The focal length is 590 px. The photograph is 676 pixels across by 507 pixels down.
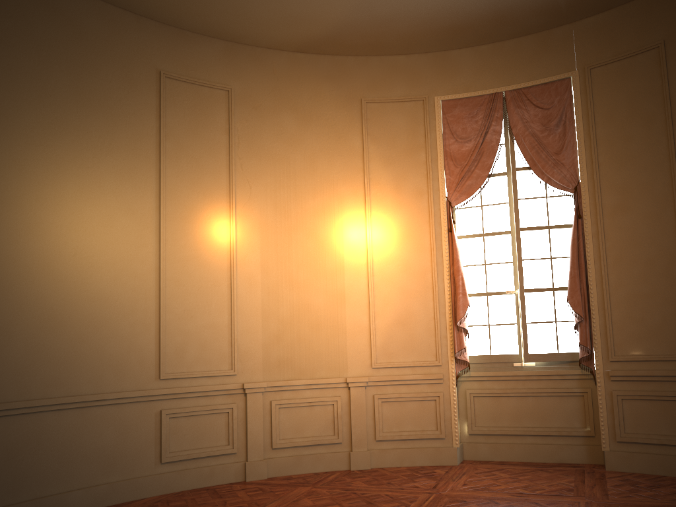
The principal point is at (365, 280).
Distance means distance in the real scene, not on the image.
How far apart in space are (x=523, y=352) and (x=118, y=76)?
452 cm

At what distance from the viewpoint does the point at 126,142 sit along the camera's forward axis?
512cm

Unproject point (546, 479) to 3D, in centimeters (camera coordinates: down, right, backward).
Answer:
(170, 155, -499)

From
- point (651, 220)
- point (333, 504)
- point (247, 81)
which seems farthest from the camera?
point (247, 81)

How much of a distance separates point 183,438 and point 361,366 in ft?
5.88

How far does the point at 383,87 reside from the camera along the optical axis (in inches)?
244

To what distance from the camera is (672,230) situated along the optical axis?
5.06 meters

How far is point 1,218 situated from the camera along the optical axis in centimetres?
425

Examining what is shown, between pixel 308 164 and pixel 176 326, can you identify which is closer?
pixel 176 326

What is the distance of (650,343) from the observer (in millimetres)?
5130

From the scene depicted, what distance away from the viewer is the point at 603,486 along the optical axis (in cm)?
470

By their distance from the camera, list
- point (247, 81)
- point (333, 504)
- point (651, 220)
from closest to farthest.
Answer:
point (333, 504) < point (651, 220) < point (247, 81)

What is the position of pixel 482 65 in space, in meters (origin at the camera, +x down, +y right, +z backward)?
(-2.24, 1.22, -6.09)

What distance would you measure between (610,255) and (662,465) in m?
1.87

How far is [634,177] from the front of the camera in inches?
209

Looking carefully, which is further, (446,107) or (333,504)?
(446,107)

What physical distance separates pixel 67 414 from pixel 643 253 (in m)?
5.00

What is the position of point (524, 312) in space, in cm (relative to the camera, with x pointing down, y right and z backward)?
(32, 158, -578)

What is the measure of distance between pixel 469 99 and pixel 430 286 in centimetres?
199

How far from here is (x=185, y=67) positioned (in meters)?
5.57

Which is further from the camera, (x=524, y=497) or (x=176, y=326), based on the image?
(x=176, y=326)

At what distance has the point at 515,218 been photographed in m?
5.90

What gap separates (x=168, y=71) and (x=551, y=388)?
15.6 feet
